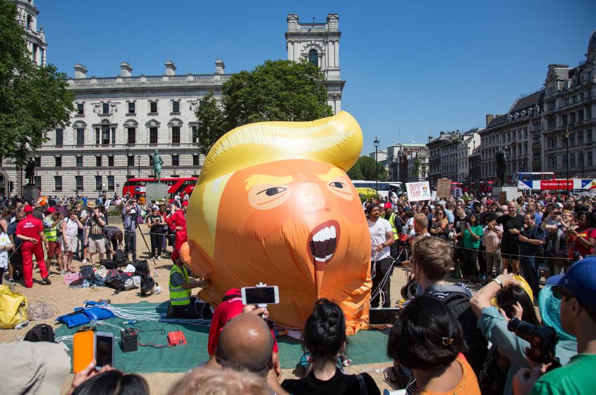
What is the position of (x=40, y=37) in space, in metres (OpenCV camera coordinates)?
(-38.31, -23.74, 60.31)

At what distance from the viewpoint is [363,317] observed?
655cm

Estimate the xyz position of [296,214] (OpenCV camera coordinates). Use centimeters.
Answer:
(-2, 23, 536)

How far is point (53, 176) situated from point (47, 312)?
64.4 meters

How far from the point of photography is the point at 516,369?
248 cm

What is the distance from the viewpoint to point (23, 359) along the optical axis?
241cm

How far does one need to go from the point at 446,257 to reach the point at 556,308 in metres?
0.81

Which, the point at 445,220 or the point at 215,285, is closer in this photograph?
the point at 215,285

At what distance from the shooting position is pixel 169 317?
25.3ft

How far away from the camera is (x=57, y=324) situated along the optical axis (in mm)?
7500

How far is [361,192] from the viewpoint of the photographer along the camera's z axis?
39062 mm

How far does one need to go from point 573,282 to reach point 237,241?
14.2 ft

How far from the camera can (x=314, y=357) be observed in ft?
8.68

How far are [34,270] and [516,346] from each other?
14149 mm

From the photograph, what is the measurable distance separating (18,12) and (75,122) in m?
37.6

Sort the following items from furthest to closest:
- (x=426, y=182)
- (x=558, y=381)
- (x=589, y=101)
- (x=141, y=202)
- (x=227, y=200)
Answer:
(x=589, y=101), (x=141, y=202), (x=426, y=182), (x=227, y=200), (x=558, y=381)

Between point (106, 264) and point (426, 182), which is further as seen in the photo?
point (426, 182)

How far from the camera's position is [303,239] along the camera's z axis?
5223 mm

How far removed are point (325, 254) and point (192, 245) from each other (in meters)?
2.57

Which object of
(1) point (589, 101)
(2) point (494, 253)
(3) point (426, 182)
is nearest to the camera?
(2) point (494, 253)

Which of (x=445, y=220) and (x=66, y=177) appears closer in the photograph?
(x=445, y=220)

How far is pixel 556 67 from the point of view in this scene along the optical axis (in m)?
64.8

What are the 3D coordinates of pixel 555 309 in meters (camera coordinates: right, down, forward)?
(1.66, 0.72, 2.61)
